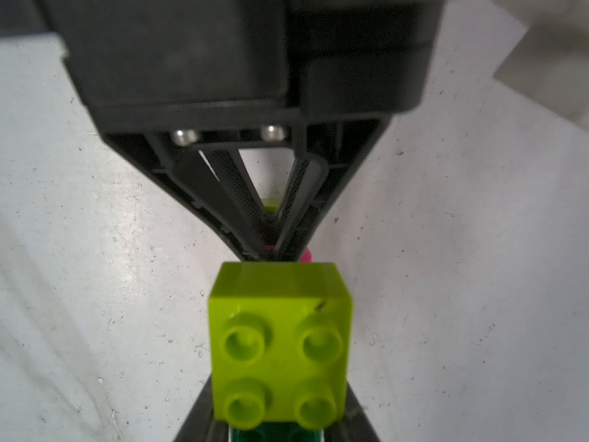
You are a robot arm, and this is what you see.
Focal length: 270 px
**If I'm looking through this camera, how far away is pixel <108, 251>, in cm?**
14.5

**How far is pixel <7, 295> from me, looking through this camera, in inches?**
5.6

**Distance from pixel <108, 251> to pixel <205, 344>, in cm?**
7.7

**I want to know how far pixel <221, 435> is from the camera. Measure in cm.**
6.9

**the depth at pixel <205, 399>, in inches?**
2.9

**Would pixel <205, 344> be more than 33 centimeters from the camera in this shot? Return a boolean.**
False

